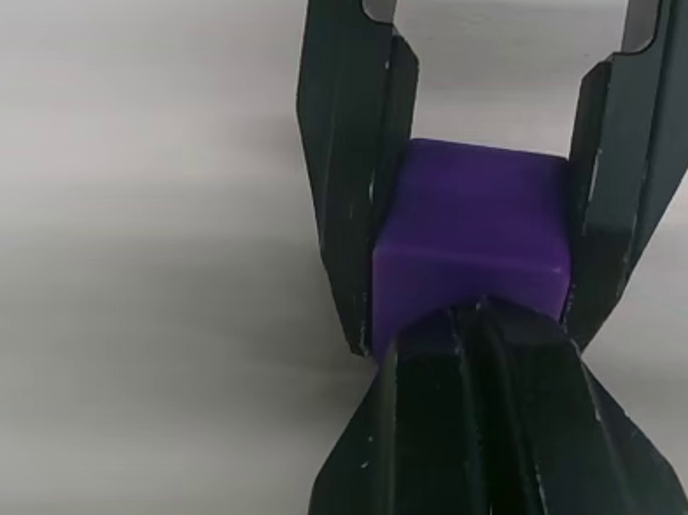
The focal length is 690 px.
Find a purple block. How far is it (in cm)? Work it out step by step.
Location: (473, 228)
Edges: (375, 248), (568, 248)
Size in the image = 568 − 375 = 193 px
Real size ≈ 2.7 cm
Distance = focal length × real size / size in the image = 690 × 2.7 / 193 = 9.7 cm
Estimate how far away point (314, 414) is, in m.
0.108
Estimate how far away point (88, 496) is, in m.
0.097
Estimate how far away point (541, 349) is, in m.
0.077
